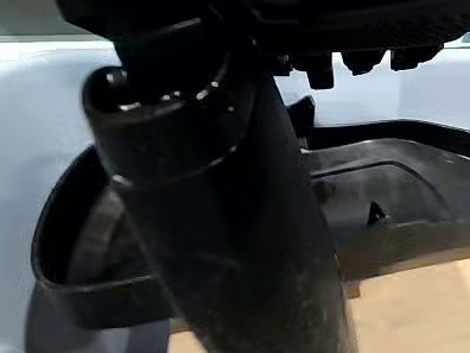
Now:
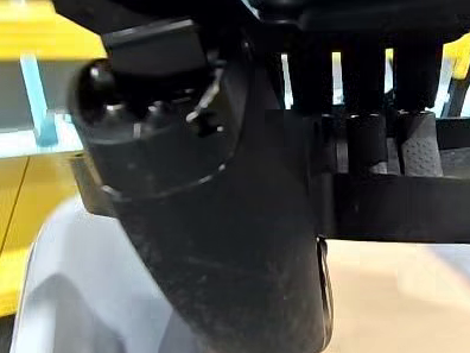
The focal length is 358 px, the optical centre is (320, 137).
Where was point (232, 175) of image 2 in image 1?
on the gripper
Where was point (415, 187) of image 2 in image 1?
moved
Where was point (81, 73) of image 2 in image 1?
on the gripper
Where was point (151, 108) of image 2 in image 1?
on the gripper
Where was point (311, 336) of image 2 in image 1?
on the gripper
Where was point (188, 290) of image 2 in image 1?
on the gripper
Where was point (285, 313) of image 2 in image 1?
on the gripper
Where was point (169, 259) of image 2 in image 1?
on the gripper
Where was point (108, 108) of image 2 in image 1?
on the gripper
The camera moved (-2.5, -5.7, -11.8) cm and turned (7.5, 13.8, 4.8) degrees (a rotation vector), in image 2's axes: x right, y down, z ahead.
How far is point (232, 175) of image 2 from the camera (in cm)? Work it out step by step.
In image 1: it moves with the camera, so can't triangulate
Depth by eye ≈ 6.3 cm
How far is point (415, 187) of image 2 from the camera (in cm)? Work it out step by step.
In image 1: it moved, so can't triangulate
Depth by eye ≈ 9.4 cm
